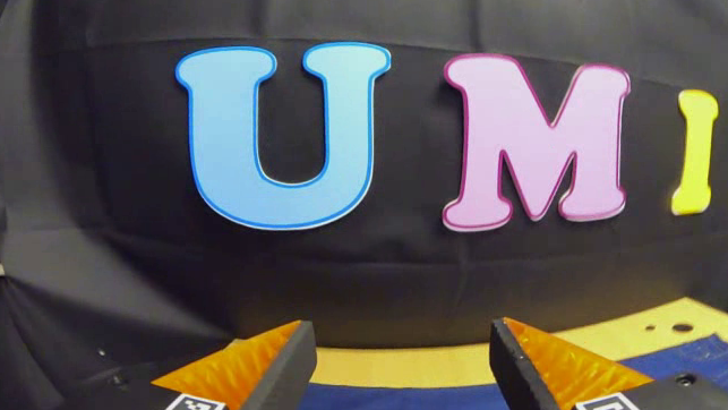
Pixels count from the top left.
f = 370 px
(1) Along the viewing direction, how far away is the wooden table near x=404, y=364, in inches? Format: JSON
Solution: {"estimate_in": 24.5}
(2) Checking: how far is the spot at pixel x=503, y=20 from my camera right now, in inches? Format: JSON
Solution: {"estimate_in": 18.3}
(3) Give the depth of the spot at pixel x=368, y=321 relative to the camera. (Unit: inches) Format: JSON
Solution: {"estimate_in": 24.3}
